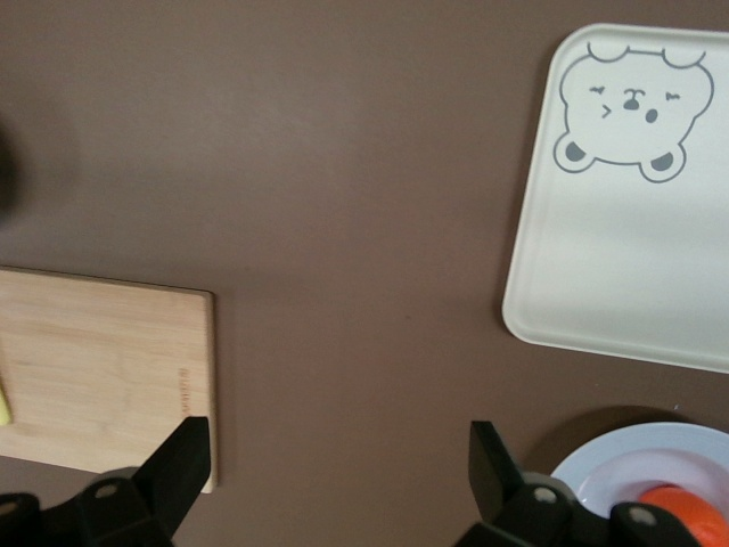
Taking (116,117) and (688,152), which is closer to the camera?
(688,152)

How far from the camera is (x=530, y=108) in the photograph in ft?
1.205

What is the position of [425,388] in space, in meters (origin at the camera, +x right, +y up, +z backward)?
(0.058, -0.110, -0.443)

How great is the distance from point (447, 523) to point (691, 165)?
1.376ft

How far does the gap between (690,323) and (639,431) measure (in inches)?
4.21

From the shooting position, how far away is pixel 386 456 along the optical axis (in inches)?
18.46

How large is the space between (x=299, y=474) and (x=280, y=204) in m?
0.298

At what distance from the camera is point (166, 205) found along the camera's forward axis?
435mm

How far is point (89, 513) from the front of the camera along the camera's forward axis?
95 millimetres

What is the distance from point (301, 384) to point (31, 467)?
0.379 metres

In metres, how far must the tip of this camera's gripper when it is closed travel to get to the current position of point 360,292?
0.269

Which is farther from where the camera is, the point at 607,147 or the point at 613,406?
the point at 613,406

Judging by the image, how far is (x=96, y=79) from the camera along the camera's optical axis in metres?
0.414

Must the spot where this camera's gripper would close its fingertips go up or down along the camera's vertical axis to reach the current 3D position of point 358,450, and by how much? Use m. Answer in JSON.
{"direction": "down", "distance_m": 0.123}

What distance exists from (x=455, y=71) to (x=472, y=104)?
0.100ft

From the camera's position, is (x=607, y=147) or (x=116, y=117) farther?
(x=116, y=117)

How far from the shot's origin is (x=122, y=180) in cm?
43.5

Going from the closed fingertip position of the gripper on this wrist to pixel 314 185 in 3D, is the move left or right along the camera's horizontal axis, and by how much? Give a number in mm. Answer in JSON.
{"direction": "left", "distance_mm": 39}

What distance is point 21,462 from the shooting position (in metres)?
0.545

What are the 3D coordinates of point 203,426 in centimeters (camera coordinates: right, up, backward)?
(-5.4, -4.9, -14.4)

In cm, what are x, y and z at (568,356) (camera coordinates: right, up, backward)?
(18.9, -7.3, -41.4)

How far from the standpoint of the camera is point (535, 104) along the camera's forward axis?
36.6 cm

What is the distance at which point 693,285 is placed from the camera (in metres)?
0.379

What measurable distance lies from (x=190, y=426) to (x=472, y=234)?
1.028ft

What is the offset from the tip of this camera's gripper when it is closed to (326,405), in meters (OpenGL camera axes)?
(-0.034, -0.071, -0.300)
